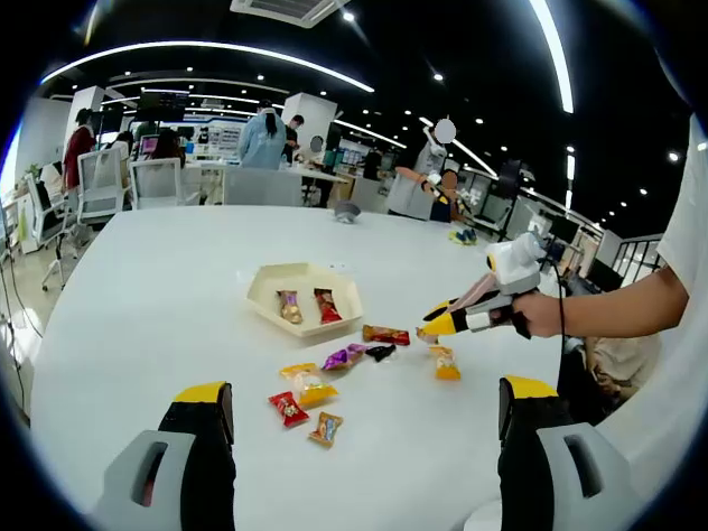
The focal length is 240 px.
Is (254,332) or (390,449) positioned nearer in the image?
(390,449)

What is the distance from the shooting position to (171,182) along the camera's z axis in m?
1.242

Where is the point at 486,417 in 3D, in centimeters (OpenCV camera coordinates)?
(19.9, 22.8, 26.2)

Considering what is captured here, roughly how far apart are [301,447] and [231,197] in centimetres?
102.7

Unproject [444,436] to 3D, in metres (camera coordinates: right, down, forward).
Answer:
(0.114, 0.219, 0.231)

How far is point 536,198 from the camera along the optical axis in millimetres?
4730

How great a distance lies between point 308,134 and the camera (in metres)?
5.007

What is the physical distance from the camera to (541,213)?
4615 millimetres

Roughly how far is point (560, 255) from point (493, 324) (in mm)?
5904

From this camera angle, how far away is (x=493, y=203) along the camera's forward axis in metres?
5.146

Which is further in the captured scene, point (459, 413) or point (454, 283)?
point (454, 283)

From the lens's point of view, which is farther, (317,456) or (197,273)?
(197,273)

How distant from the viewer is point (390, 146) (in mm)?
5764

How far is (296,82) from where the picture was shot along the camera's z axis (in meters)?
4.111

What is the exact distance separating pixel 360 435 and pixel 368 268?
0.466 metres

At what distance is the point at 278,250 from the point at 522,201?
658.6 cm

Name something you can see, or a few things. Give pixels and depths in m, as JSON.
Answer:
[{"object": "tray", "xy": [261, 289], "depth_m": 0.414}]

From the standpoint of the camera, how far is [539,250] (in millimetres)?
238
